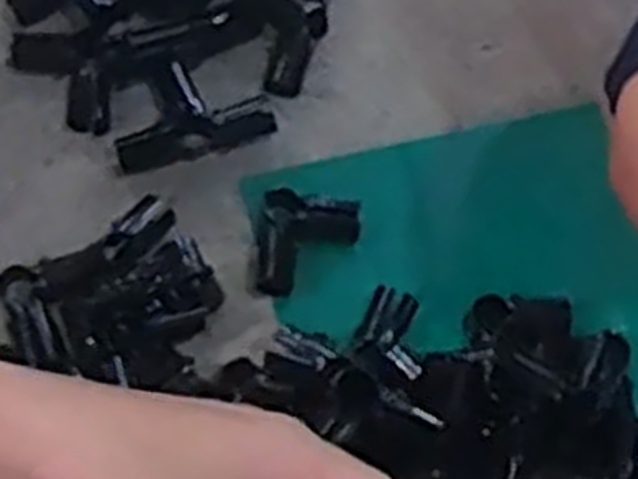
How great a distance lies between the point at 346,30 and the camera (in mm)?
1016

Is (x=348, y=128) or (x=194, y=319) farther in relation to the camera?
(x=348, y=128)

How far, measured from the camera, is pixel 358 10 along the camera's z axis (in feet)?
3.366

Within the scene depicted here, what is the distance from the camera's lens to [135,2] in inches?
38.61

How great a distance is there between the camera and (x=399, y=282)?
0.960 meters

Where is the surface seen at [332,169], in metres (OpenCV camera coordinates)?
(0.011, -0.058, 0.980)

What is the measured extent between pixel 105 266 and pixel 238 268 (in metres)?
0.105

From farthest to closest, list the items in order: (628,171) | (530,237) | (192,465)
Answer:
1. (530,237)
2. (628,171)
3. (192,465)

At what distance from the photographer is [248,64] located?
39.57 inches

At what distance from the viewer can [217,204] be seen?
955 mm

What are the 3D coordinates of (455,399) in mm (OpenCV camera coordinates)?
(91, 107, 793)

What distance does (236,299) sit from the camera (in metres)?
0.936

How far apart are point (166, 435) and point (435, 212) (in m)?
0.614

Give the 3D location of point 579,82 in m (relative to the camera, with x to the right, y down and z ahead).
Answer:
(0.223, -0.134, 1.020)

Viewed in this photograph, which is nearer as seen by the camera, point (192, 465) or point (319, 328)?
point (192, 465)

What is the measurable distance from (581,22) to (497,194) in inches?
7.03

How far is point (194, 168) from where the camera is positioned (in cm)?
96.5

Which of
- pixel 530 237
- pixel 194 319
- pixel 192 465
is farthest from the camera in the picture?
pixel 530 237

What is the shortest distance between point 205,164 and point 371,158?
0.139 m

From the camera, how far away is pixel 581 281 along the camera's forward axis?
97.3 centimetres

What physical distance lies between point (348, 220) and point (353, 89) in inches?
4.74

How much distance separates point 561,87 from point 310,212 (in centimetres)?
25.0

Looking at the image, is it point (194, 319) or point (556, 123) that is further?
point (556, 123)
